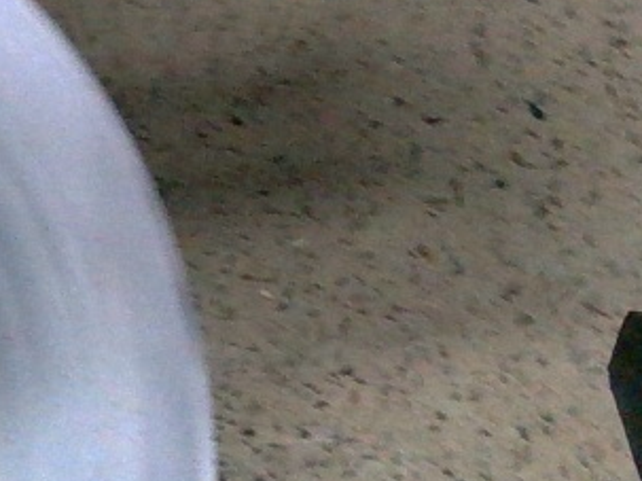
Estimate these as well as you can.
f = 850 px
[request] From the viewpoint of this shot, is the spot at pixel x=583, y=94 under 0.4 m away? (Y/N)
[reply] Y
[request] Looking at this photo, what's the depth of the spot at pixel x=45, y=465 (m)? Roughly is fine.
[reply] 0.14 m
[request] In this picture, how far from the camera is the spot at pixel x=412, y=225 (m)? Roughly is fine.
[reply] 0.16 m
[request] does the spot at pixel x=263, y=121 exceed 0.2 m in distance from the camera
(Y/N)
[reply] N
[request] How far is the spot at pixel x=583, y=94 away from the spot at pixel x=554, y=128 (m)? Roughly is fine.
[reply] 0.01 m
